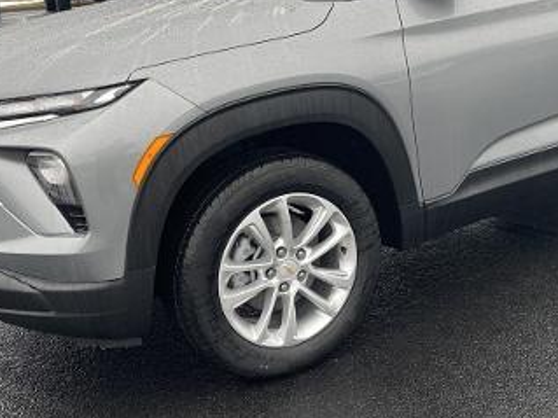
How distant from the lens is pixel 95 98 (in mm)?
2729

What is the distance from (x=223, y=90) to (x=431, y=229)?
3.45 feet

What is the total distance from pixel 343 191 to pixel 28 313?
112cm

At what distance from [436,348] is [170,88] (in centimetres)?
142

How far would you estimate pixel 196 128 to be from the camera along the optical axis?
9.20 ft

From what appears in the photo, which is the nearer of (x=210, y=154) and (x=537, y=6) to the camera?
(x=210, y=154)

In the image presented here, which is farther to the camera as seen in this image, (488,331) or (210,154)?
(488,331)

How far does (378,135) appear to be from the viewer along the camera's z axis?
3117 millimetres

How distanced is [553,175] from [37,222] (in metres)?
2.08

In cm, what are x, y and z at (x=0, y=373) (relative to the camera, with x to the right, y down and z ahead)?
(-105, 62, 349)

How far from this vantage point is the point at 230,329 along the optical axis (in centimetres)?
306

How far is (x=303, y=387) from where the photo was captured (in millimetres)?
3153

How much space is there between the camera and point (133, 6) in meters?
3.78

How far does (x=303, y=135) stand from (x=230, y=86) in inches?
16.6

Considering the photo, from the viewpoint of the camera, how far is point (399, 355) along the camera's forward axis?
3.30 m

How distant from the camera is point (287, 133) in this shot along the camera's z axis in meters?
3.11

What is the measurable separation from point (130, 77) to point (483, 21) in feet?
4.53

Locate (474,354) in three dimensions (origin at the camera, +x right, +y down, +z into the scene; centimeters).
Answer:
(73, 54, 326)

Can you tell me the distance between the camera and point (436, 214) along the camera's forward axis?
3350 mm

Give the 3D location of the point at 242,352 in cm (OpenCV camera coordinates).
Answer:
(-12, 49, 310)
